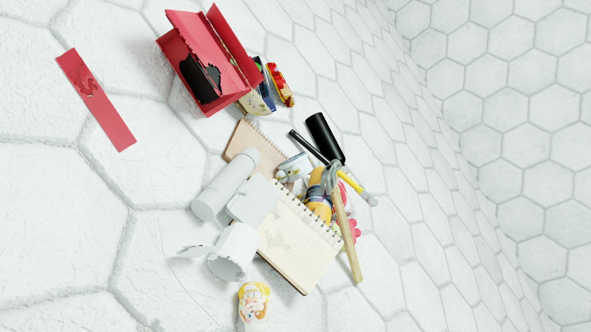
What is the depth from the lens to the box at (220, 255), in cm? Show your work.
Edge pixels: (183, 247), (243, 278)
True size across the line of sight: about 12.9 cm
Size in the image = sqrt((243 - 183)^2 + (278 - 247)^2) = 68 px
Focal length: about 420 px
Distance from the camera = focal length * true size / size in the image = 420 * 12.9 / 68 = 79.7 cm
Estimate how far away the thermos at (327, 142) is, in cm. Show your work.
Edge pixels: (315, 113), (343, 166)
True size across the line of sight: about 18.8 cm
Size in the image = sqrt((343 - 315)^2 + (166 - 113)^2) = 60 px
Distance from the camera = focal length * true size / size in the image = 420 * 18.8 / 60 = 131.6 cm
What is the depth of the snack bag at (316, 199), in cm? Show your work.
Edge pixels: (316, 167), (329, 226)
True size across the line of sight: about 16.9 cm
Size in the image = sqrt((329 - 316)^2 + (226 - 167)^2) = 60 px
Distance from the camera = focal length * true size / size in the image = 420 * 16.9 / 60 = 118.3 cm
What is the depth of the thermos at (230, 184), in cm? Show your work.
Edge pixels: (257, 149), (196, 217)
True size across the line of sight: about 19.6 cm
Size in the image = sqrt((257 - 196)^2 + (217 - 149)^2) = 91 px
Distance from the camera = focal length * true size / size in the image = 420 * 19.6 / 91 = 90.5 cm
